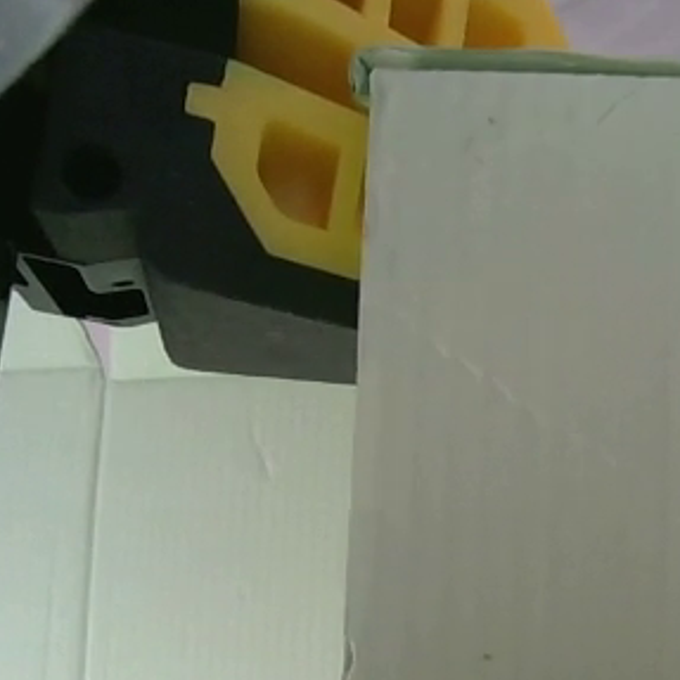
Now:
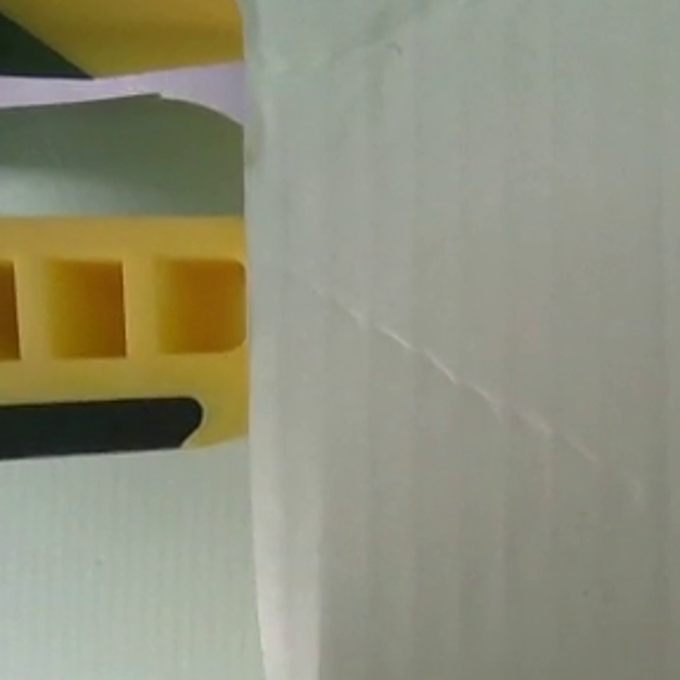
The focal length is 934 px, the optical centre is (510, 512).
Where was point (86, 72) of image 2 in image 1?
moved
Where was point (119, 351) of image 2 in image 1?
moved
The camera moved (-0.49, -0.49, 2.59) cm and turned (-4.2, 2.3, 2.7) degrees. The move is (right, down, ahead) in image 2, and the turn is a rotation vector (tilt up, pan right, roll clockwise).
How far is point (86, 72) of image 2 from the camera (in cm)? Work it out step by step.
Same point in image 1: it moved, so can't triangulate
Depth ≈ 14.4 cm
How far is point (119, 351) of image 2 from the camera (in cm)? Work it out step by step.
Same point in image 1: it moved, so can't triangulate
Depth ≈ 10.5 cm
